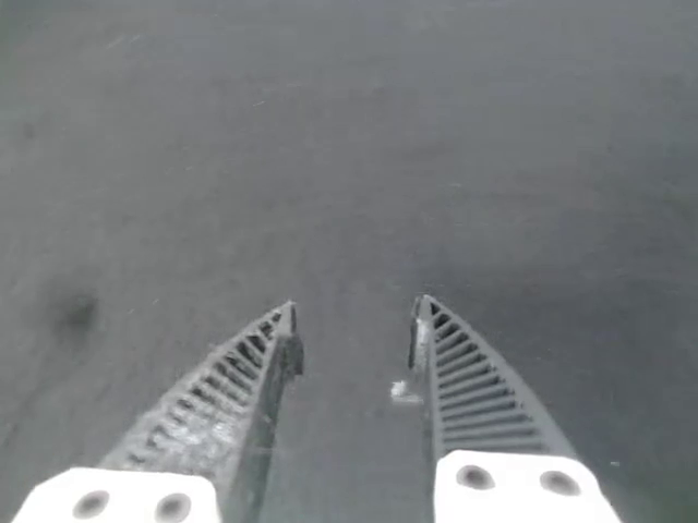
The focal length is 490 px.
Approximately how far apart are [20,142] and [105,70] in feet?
0.192

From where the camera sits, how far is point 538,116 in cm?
21.8

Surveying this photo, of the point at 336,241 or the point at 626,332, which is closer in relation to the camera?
the point at 626,332

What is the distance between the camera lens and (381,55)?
0.806 feet

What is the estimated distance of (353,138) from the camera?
0.750 ft

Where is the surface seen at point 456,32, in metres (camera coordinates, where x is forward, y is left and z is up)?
(0.244, -0.055, 0.109)

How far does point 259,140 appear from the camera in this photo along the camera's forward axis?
9.32 inches

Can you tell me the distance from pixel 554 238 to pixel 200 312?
146mm

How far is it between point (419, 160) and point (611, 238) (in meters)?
0.082

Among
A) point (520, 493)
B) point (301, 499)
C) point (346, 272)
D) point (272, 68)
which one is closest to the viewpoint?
point (520, 493)

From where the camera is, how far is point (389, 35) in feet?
0.819

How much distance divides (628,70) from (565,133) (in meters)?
0.044

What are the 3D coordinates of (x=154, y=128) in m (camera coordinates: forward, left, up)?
(0.250, 0.095, 0.064)

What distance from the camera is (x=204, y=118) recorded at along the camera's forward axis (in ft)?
0.812

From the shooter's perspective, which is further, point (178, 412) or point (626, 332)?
point (626, 332)

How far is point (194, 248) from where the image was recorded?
21.9 centimetres

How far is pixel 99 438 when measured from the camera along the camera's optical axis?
0.192m

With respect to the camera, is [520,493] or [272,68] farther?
[272,68]

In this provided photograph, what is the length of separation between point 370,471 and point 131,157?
0.599 ft

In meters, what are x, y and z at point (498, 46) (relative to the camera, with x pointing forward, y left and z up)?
(0.236, -0.074, 0.099)

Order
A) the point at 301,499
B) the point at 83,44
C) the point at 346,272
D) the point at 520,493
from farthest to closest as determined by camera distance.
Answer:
the point at 83,44 > the point at 346,272 > the point at 301,499 > the point at 520,493

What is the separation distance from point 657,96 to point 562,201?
66 millimetres

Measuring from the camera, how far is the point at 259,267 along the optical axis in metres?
0.210
